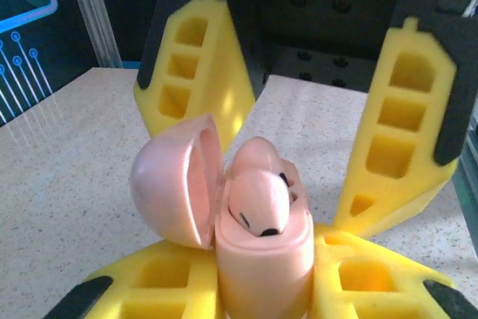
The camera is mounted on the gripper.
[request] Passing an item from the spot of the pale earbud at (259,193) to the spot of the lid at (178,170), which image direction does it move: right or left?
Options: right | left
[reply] left
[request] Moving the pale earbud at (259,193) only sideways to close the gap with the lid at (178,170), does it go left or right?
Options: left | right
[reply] left
